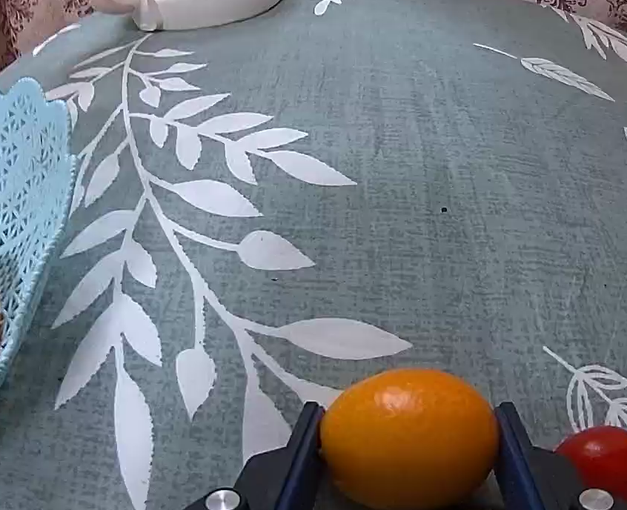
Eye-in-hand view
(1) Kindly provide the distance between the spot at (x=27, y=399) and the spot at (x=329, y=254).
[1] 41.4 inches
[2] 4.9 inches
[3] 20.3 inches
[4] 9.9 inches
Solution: 2
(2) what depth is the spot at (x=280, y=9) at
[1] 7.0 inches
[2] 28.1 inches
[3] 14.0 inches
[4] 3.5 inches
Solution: 3
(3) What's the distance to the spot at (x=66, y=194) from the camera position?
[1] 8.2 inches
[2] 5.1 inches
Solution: 2
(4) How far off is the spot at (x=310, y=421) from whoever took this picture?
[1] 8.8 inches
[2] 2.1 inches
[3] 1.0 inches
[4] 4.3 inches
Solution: 4
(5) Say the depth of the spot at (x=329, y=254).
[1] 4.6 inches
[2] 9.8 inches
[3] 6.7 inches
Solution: 3
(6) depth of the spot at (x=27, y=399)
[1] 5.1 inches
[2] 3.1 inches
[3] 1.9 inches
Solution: 1
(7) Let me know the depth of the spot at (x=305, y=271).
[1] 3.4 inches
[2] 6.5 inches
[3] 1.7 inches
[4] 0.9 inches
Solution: 2
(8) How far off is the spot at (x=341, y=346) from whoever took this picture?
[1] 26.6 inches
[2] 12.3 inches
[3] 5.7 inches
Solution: 3
